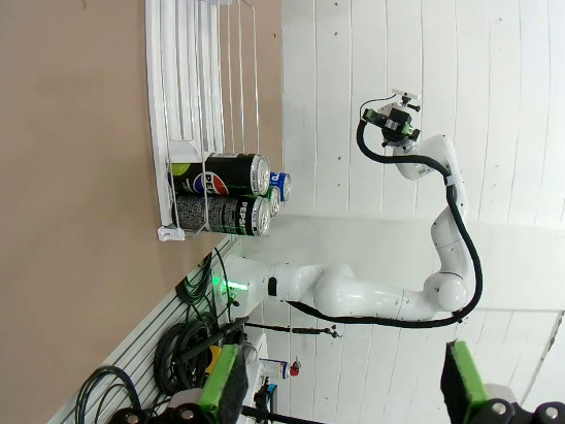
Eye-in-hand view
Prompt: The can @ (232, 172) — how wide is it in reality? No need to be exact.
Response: 2 inches

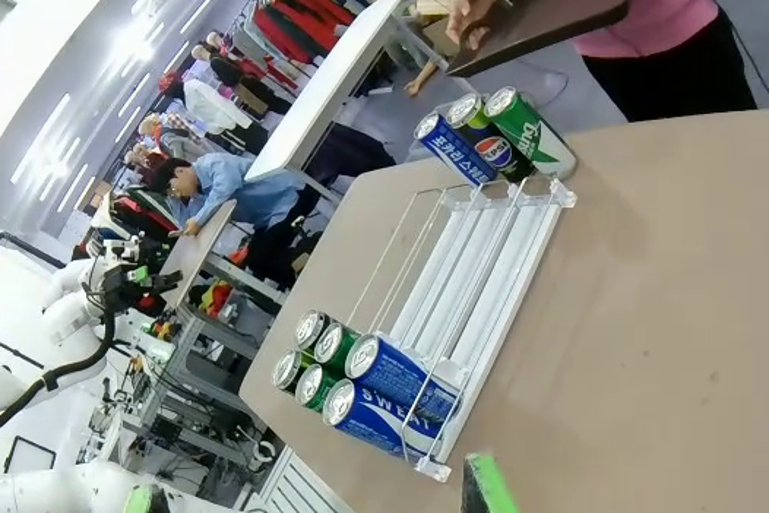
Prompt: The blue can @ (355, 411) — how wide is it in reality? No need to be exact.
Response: 2 inches

